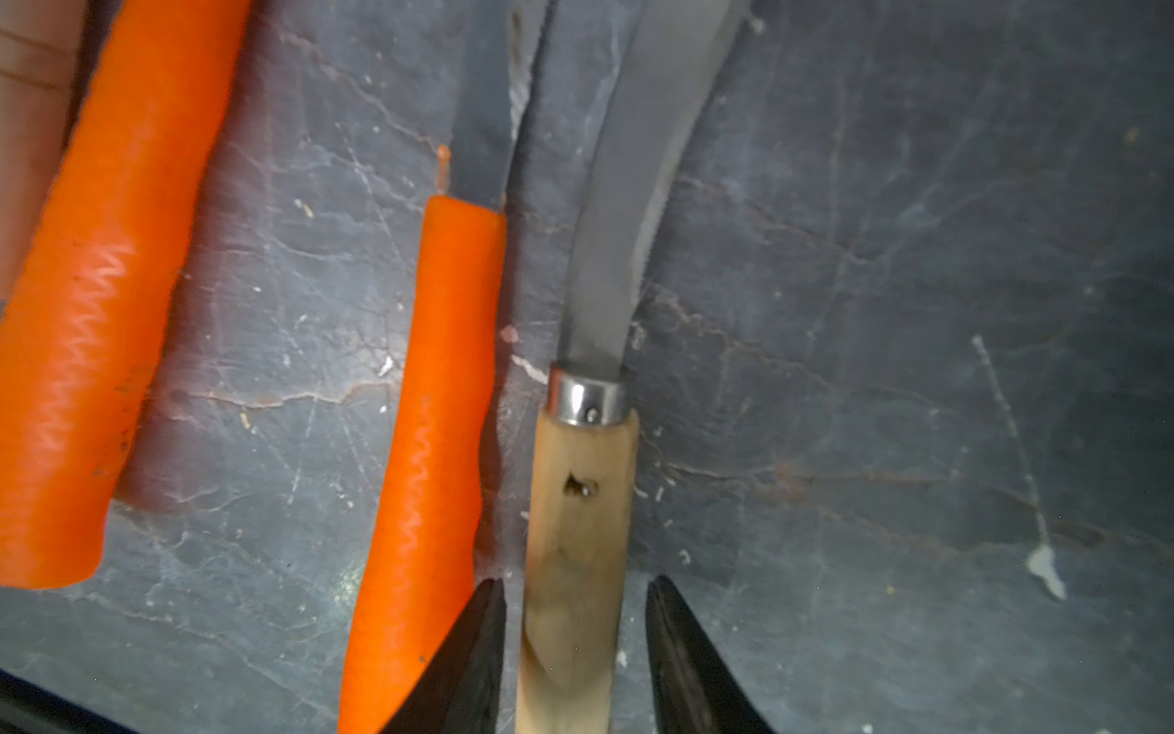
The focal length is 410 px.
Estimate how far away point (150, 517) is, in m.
0.113
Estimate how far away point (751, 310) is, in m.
0.084
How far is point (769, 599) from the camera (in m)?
0.103
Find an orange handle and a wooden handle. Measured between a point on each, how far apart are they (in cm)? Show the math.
Orange handle: pixel (432, 444), depth ≈ 8.4 cm
Wooden handle: pixel (581, 509), depth ≈ 7.7 cm
Gap in the image plane ≈ 3.2 cm
Depth gap = 8.4 − 7.7 = 0.7 cm
Straight-line distance = √(gap in the image plane² + depth gap²) = √(3.2² + 0.7²) = 3.3 cm
